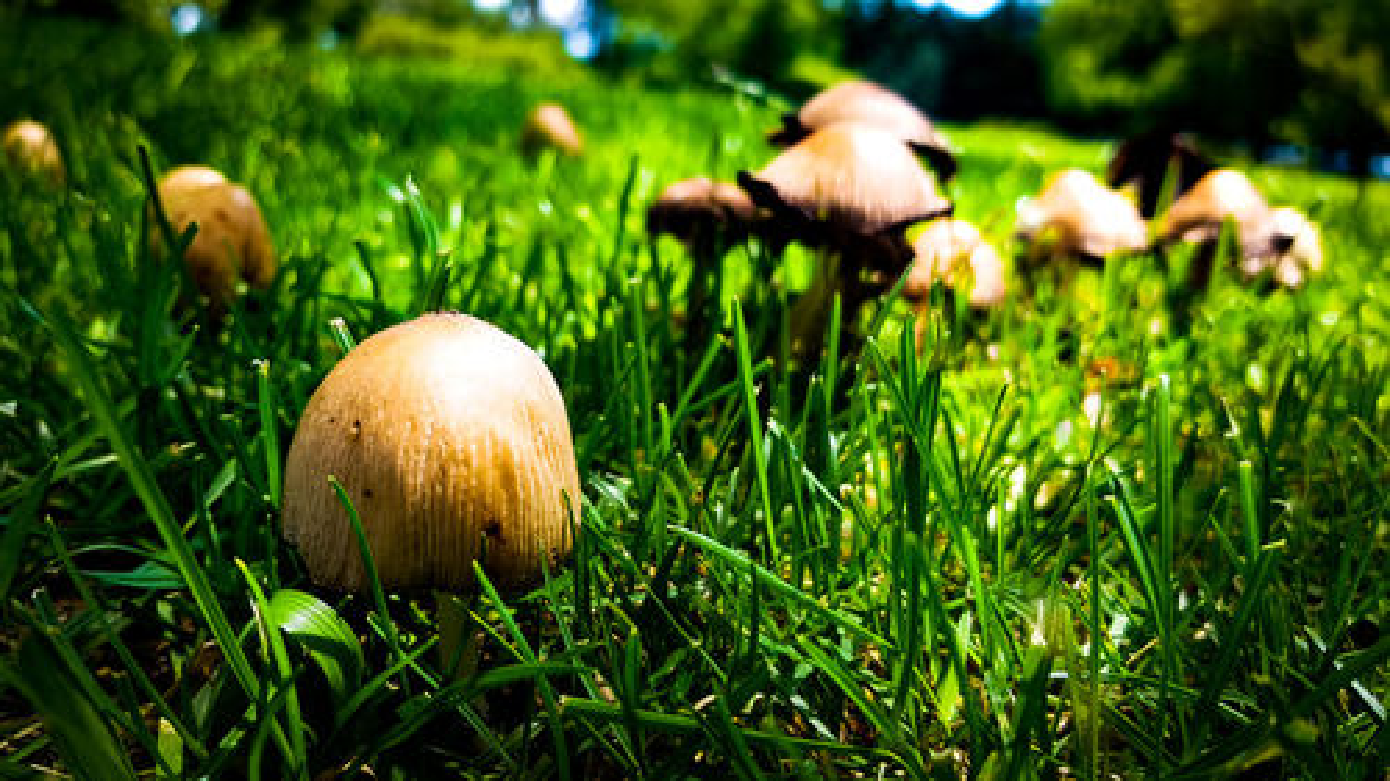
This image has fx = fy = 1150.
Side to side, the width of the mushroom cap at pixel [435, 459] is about 3.4 cm.
